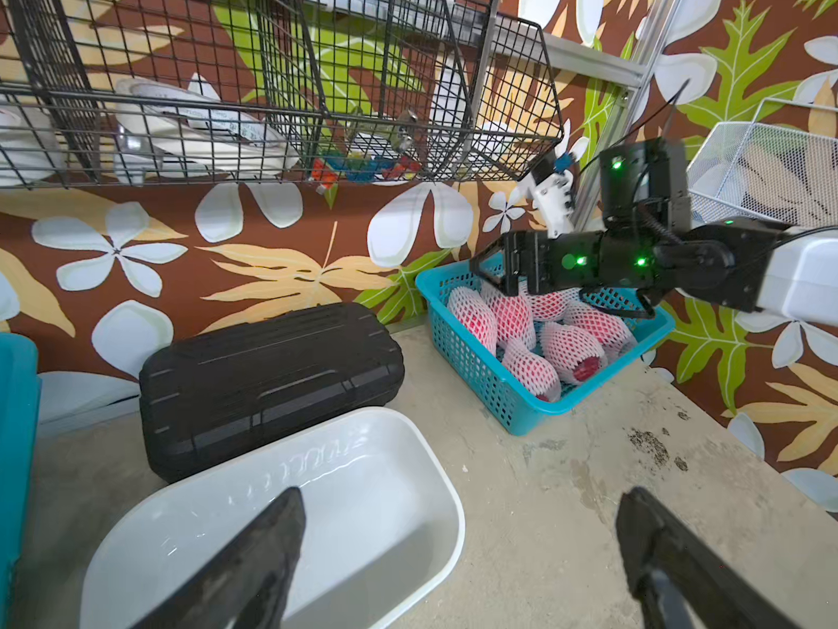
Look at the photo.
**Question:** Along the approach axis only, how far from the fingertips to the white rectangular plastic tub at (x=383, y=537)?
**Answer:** 14.8 centimetres

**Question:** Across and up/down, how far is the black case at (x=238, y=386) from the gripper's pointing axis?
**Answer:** Left 22.2 centimetres and down 13.7 centimetres

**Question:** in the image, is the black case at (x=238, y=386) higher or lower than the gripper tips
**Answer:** Higher

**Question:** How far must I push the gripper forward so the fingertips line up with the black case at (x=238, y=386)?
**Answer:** 21.8 centimetres

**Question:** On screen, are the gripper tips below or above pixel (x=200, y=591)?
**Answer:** Above

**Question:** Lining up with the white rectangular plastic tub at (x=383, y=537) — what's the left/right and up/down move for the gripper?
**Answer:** Left 7.7 centimetres and down 24.8 centimetres

